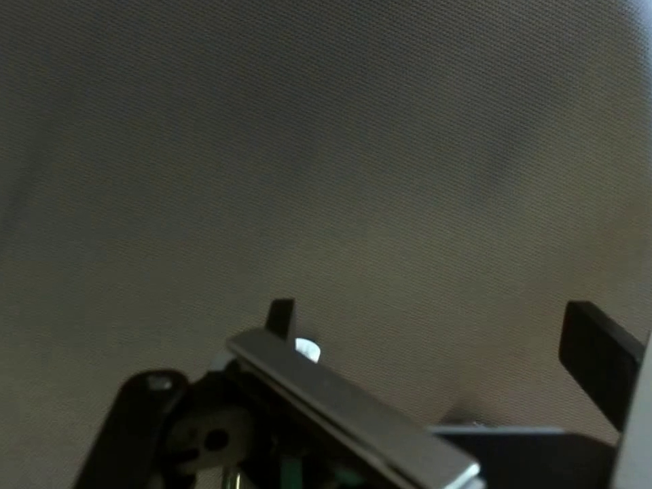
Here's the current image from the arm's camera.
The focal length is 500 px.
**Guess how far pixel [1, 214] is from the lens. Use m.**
0.220 metres

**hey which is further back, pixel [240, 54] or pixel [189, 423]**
Pixel [240, 54]

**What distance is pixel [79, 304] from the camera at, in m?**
0.235 metres

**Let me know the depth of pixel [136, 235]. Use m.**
0.230 metres

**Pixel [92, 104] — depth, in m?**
0.214 metres

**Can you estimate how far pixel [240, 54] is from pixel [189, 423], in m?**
0.167 metres

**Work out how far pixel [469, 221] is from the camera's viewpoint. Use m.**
0.250 metres

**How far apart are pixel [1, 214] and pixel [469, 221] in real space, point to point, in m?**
0.215 metres

